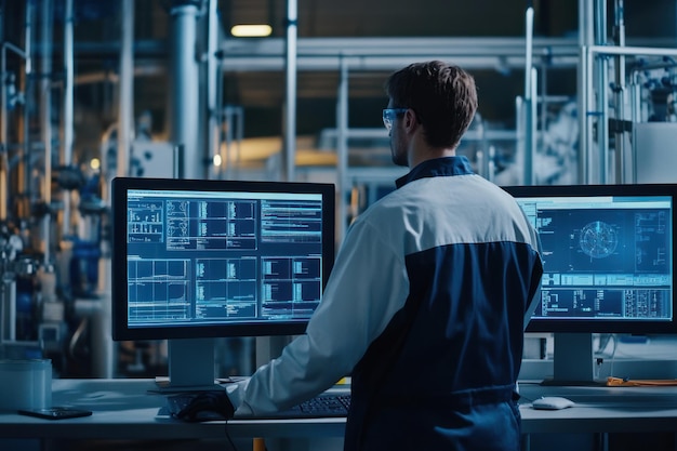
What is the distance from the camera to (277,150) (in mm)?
7738

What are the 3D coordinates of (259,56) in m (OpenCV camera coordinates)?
(-0.64, -1.35, 6.59)

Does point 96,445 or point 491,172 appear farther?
point 491,172

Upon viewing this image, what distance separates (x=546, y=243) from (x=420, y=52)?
4.94 m

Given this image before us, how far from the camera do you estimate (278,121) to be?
8.09 meters

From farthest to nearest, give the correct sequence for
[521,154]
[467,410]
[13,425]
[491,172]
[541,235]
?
[521,154]
[491,172]
[541,235]
[13,425]
[467,410]

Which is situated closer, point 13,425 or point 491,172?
point 13,425

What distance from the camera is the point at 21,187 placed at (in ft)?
18.8

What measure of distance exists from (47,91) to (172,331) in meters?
4.59

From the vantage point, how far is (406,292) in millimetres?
1152

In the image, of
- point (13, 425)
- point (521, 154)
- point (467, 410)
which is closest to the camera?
point (467, 410)

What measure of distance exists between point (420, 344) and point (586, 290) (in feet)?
2.50

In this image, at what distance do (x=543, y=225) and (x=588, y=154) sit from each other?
1296mm

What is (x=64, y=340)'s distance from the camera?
5477 mm

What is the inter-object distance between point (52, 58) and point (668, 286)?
6.16 m

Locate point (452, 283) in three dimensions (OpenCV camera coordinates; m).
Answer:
(0.16, 0.08, 1.17)

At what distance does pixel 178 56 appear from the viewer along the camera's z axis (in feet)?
16.0

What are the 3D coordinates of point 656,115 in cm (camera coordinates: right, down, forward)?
(131, -46, 339)

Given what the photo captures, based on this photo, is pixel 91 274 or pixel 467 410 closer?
pixel 467 410

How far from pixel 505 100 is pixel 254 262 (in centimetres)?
647

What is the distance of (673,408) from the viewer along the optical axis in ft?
5.17

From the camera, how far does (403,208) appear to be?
3.84 ft

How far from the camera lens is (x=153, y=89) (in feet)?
24.9
